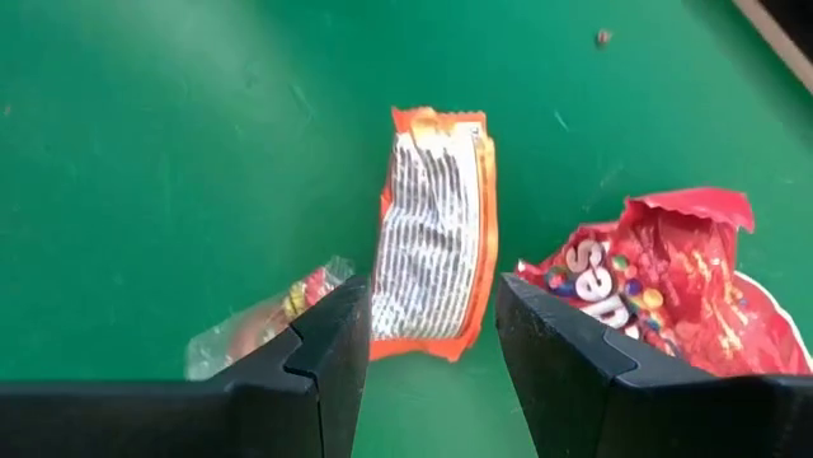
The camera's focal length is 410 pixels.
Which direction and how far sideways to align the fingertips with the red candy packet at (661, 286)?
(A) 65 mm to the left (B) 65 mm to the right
B
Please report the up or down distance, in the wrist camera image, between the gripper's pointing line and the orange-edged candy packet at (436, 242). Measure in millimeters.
8 mm up
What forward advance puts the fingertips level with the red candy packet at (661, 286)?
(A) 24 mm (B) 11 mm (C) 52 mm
B
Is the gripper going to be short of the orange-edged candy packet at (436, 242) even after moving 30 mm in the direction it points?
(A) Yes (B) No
B
